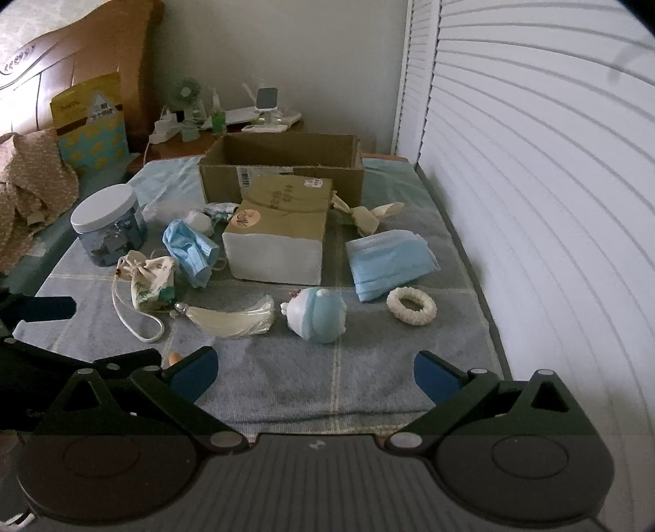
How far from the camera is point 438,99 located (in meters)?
0.447

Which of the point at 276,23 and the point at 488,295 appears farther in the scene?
the point at 276,23

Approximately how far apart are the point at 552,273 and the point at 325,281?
21.8cm

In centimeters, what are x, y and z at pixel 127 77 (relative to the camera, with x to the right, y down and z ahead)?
(-62.5, -65.1, 65.9)

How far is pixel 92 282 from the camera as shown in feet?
0.985

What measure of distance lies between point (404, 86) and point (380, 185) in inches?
24.52

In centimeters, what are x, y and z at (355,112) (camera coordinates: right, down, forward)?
(11.7, -59.9, 96.2)

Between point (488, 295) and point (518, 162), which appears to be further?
point (488, 295)

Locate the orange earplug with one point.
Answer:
(173, 358)

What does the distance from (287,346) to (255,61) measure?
1.010 m

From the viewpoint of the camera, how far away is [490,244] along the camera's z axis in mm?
309

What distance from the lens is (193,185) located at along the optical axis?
467mm

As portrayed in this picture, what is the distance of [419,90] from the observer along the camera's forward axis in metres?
0.657

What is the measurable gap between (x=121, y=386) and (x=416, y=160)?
0.651 metres

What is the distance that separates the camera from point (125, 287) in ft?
0.958

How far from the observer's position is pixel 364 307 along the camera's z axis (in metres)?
0.288

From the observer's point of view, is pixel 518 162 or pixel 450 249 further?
pixel 450 249

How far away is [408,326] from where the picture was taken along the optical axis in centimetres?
27.0
